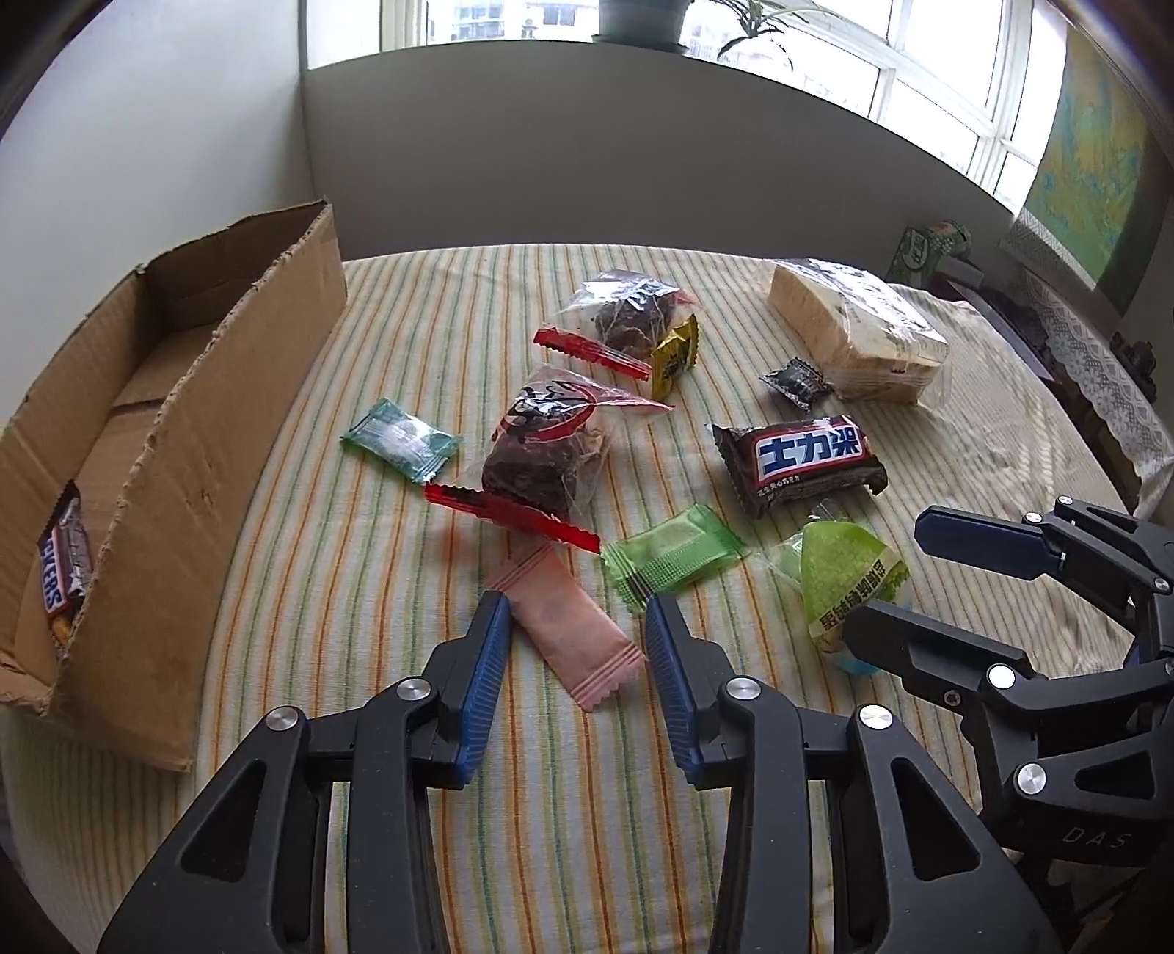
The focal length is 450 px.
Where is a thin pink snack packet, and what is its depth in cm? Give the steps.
Location: (577, 637)
Edges: (536, 646), (594, 601)
Size in the image = √((594 - 536)² + (646 - 601)²) = 73 px
Actual size ≈ 2.0 cm
Distance = focal length × actual size / size in the image = 450 × 2.0 / 73 = 12.3 cm
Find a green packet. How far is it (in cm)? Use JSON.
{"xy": [687, 548], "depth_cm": 13.7}
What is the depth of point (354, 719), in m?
0.07
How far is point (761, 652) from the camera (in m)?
0.12
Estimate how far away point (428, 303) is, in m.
0.22
